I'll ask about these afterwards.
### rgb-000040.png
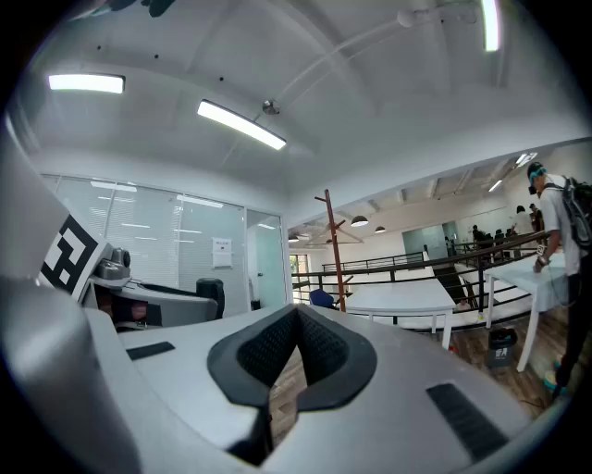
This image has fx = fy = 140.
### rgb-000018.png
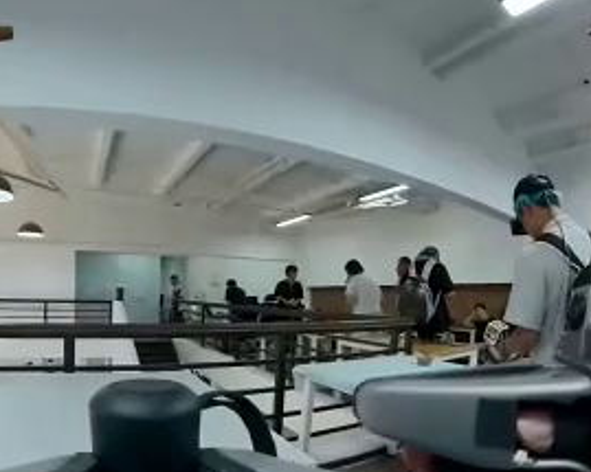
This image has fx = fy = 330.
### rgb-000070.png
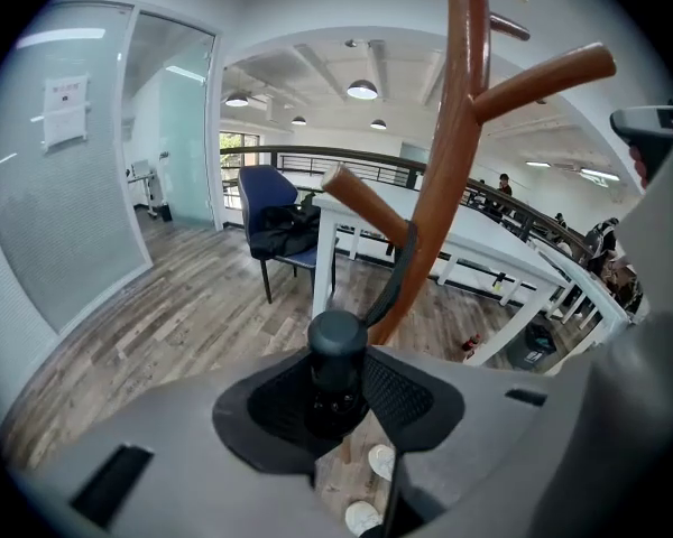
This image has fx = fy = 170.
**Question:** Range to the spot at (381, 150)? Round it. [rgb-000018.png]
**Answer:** Around 2.8 meters.

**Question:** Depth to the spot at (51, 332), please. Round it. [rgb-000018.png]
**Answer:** It's roughly 1.3 meters from the lens.

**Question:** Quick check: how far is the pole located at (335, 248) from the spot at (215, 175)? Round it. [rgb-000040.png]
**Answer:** ~2.5 meters

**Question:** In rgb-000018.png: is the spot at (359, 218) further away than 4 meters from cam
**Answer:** yep

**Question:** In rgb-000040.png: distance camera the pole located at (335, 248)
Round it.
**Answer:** The pole located at (335, 248) sits about 1.0 meters away.

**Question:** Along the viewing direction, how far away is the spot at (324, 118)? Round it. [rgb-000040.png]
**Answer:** About 2.3 meters from the camera.

